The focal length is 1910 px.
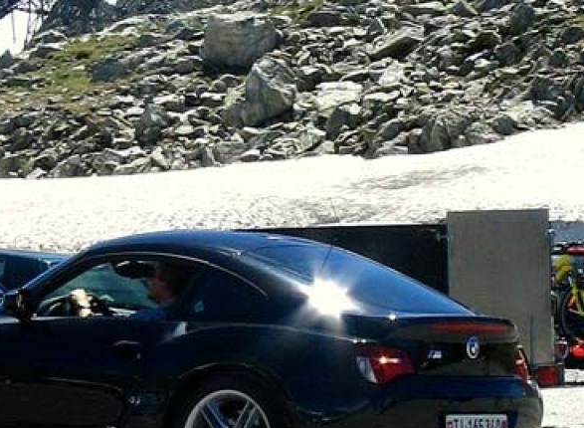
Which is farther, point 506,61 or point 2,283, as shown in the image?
point 506,61

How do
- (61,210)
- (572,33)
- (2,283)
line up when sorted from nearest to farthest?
(2,283) → (61,210) → (572,33)

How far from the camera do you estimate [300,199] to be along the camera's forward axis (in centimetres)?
4823

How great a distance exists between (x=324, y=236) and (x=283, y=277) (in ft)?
33.6

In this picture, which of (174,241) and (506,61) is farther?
(506,61)

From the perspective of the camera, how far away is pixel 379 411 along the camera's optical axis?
31.1ft

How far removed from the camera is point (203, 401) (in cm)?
968

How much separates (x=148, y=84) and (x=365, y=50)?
881 cm

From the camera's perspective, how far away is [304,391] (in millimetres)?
9474

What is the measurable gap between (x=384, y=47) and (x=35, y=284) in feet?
199

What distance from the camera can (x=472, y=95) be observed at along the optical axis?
60.5 m

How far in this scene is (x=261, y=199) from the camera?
49.2 metres

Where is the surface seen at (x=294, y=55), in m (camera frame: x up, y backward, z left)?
(6.08, -73.41, -0.11)

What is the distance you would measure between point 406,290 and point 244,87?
191ft

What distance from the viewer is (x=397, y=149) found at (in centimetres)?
5523

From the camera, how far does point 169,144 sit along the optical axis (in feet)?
212

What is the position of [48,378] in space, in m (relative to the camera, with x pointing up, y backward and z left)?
(-0.88, -10.17, 1.30)

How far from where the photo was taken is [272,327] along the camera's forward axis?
9740 mm

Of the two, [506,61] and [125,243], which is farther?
[506,61]

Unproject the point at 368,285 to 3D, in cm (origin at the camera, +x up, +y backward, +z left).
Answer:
(-38, -1028, -41)

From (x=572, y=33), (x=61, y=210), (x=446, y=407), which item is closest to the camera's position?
(x=446, y=407)

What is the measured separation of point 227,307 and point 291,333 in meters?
0.46

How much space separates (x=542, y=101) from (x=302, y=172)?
855cm
